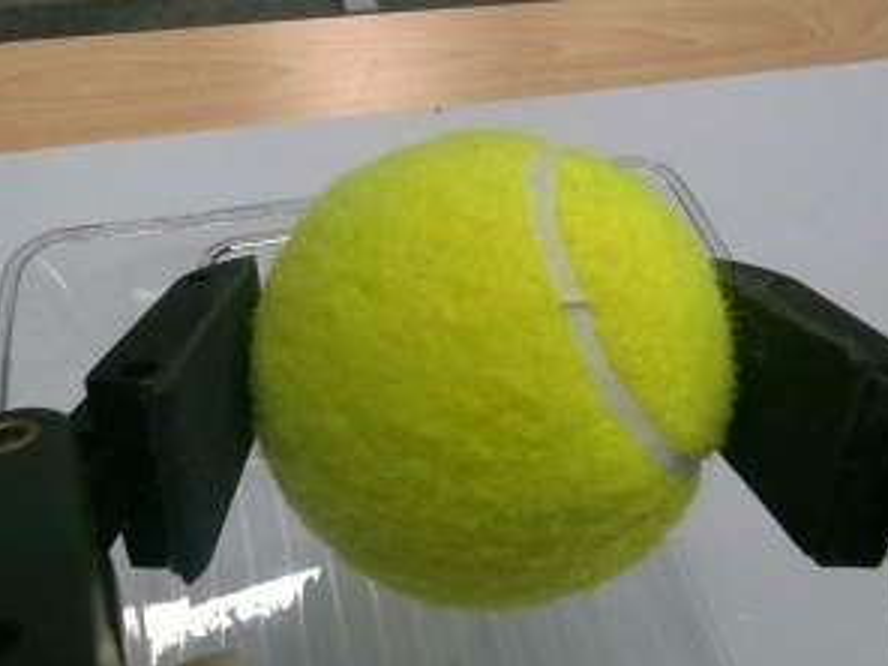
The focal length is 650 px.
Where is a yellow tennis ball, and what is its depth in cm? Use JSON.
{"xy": [493, 367], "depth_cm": 6.1}
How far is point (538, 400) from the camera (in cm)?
6.2
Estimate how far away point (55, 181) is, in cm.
24.2
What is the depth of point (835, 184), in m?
0.290
